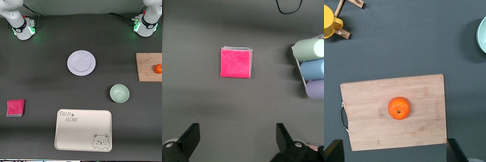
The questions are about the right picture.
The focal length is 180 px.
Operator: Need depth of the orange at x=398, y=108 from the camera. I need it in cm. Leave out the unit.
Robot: 51.8
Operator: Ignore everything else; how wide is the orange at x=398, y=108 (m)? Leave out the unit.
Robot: 0.068
